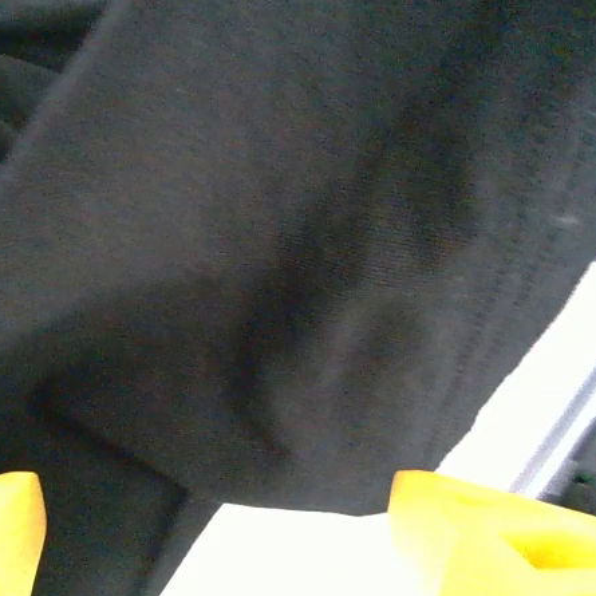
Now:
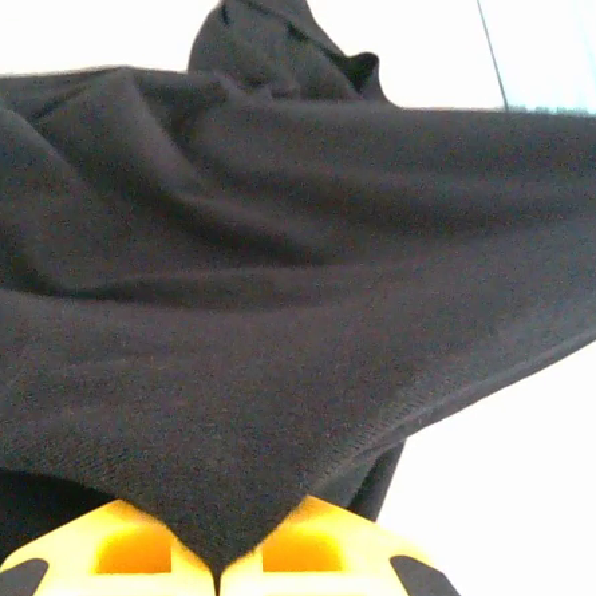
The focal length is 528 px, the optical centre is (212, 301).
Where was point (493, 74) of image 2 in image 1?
out of view
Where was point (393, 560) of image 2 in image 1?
on the gripper
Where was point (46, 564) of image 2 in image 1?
on the gripper
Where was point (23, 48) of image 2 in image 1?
out of view
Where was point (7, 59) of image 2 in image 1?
out of view
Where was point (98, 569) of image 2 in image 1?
on the gripper
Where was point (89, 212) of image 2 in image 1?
out of view
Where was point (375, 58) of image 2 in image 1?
out of view
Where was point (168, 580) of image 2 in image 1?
on the gripper
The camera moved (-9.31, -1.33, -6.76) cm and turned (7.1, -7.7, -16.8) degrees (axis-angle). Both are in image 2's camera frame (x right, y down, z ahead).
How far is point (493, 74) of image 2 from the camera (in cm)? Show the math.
Match in image 1: out of view, so can't triangulate
Depth: about 50.5 cm
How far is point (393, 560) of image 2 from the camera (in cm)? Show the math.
Match in image 1: it moves with the camera, so can't triangulate
Depth: about 6.2 cm
